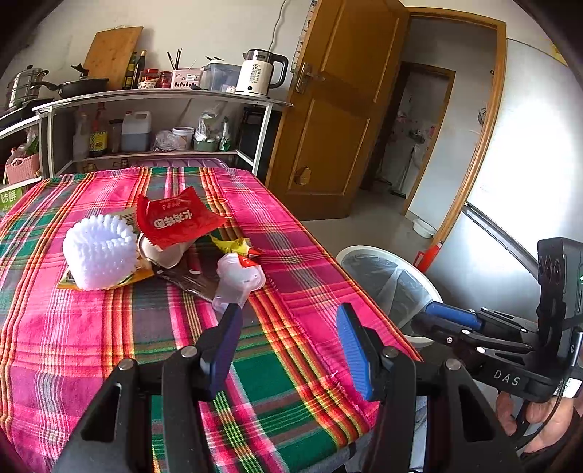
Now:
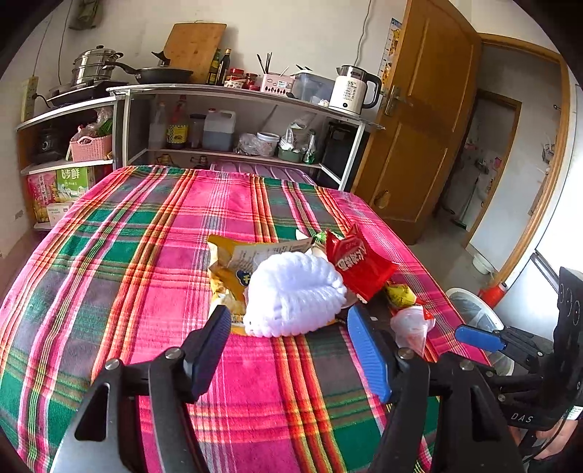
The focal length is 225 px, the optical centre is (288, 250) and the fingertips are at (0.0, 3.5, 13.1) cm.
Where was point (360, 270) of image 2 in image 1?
[181, 227]
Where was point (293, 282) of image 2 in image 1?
[95, 239]
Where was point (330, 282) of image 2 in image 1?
[119, 234]
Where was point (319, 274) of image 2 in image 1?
[110, 228]
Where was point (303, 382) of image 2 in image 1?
[120, 330]
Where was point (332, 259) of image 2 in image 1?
[146, 220]
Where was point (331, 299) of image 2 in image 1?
[114, 247]
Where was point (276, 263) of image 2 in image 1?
[81, 225]
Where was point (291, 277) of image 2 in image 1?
[93, 234]
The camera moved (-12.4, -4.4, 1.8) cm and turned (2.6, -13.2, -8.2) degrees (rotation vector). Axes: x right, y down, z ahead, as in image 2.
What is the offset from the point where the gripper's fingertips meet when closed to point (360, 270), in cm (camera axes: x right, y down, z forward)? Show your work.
Same point in image 1: (181, 227)
Lens distortion: too large to triangulate
Depth by eye ≈ 20.8 cm
Right of the camera ≈ 7.0 cm
Down from the camera ≈ 1.9 cm
Offset = (right, down, depth) - fingertips = (7.0, 1.9, 20.8) - (0.0, 3.5, 13.1) = (7.0, -1.6, 7.7) cm
Would the fingertips close on that exact spot? no
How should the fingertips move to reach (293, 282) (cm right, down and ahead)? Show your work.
Same point in image 1: (95, 239)
Lens distortion: too large to triangulate
Depth by eye ≈ 14.0 cm
Right of the camera = (x - centre x) × depth / focal length = (293 - 288) × 14.0 / 225 = 0.3 cm
Down from the camera = (y - centre y) × depth / focal length = (282 - 250) × 14.0 / 225 = 2.0 cm
Offset = (right, down, depth) - fingertips = (0.3, 2.0, 14.0) - (0.0, 3.5, 13.1) = (0.3, -1.5, 0.9) cm
Would the fingertips close on that exact spot? maybe
